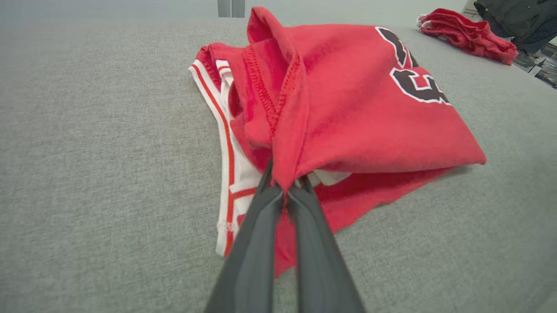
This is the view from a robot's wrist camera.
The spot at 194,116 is 0 millimeters above the work surface.
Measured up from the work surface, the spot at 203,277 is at 0 millimeters.
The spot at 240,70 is 42 millimeters above the work surface.
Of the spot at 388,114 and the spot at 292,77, the spot at 388,114 is lower.
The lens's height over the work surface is 127 millimeters.
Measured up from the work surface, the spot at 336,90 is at 49 millimeters.
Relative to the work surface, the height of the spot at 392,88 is 39 millimeters.
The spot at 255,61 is 47 millimeters above the work surface.
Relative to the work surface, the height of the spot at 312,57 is 51 millimeters.
